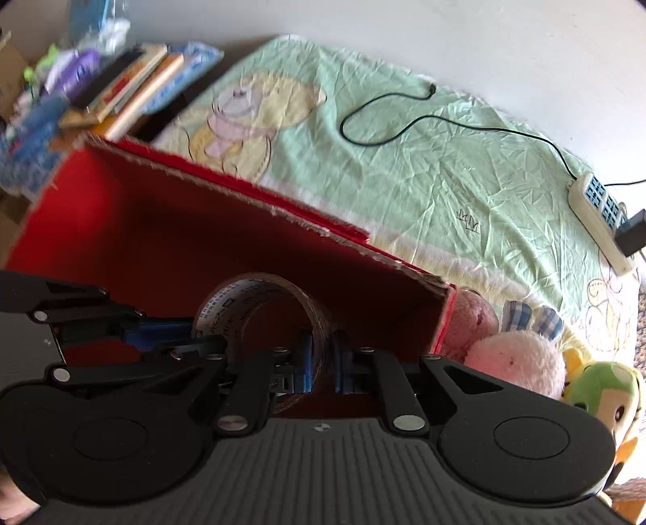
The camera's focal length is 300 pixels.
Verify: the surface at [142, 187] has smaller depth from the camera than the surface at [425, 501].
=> no
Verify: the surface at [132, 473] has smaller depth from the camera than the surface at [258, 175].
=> yes
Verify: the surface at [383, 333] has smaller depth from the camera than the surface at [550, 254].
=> yes
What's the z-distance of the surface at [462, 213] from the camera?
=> approximately 31.7 centimeters
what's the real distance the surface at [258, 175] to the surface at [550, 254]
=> approximately 37.1 centimeters
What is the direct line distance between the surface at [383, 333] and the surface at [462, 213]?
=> approximately 17.8 centimeters
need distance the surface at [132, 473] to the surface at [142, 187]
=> approximately 24.3 centimeters
